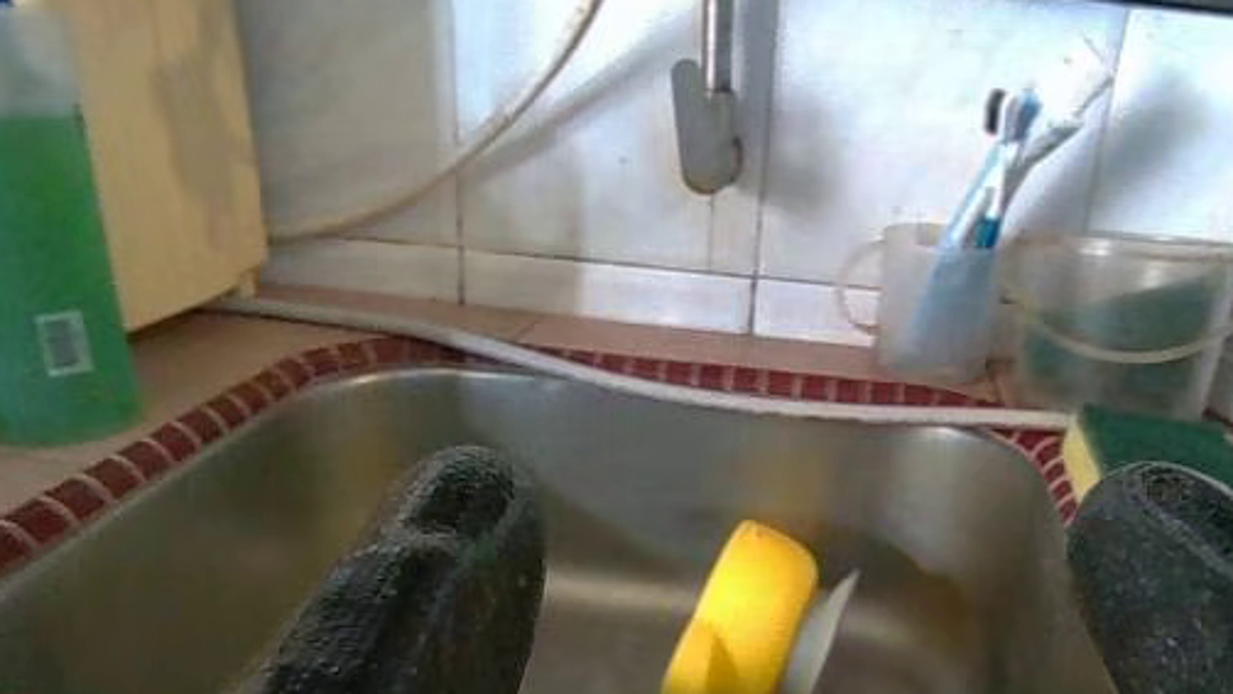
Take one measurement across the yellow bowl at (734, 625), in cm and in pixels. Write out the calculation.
Physical size ≈ 4.8 cm
Opposite edges: (697, 610), (789, 648)
Size in pixels = √((789 - 697)² + (648 - 610)²) = 100 px
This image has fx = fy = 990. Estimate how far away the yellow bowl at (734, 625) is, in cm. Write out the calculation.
Depth = focal length · physical size / size in pixels = 990 · 4.8 / 100 = 47.5 cm
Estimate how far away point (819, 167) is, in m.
0.575
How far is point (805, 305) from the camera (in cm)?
60.6
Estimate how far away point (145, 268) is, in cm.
48.6
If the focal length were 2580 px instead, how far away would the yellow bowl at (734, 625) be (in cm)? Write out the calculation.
Depth = focal length · physical size / size in pixels = 2580 · 4.8 / 100 = 123.8 cm
